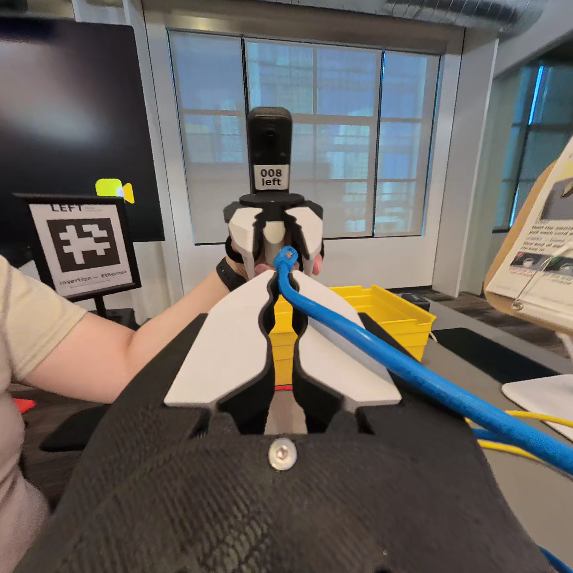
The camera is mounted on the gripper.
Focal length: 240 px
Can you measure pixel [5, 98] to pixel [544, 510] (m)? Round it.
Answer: 2.0 m
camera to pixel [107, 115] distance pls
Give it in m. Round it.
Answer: 1.2 m
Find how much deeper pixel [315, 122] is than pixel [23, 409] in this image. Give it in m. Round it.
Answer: 1.4 m
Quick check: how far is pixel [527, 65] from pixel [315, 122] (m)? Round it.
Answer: 2.8 m
